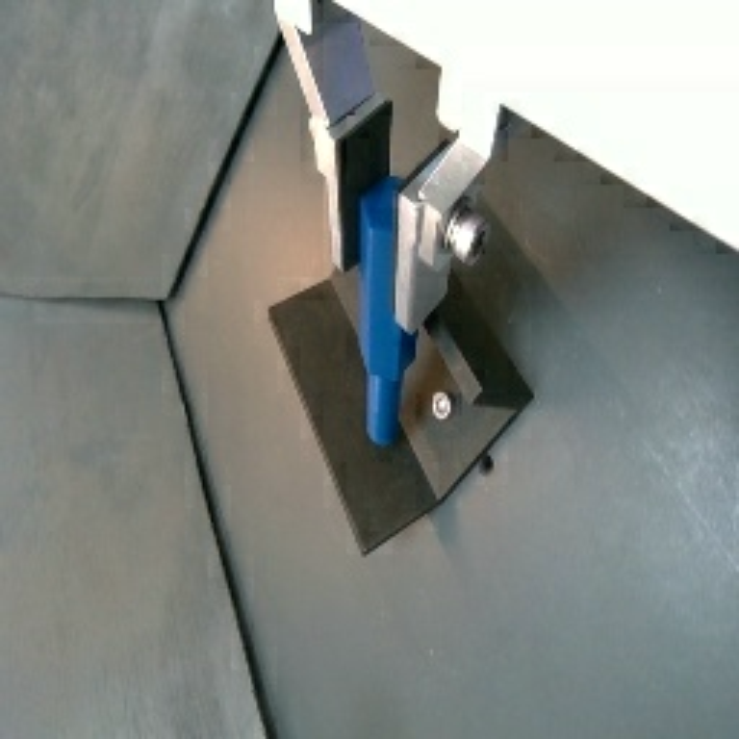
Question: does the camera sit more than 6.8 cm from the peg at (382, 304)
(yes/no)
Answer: Yes.

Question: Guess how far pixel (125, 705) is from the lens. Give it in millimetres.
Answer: The range from the camera to pixel (125, 705) is 294 mm.

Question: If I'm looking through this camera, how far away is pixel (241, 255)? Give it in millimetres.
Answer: Pixel (241, 255) sits 349 mm from the camera.

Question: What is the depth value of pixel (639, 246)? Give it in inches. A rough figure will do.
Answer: The z-distance from the camera to pixel (639, 246) is 7 in.

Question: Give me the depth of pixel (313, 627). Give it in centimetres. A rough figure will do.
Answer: The distance between the lens and pixel (313, 627) is 27 cm.

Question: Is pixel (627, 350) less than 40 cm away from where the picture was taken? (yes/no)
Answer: Yes.

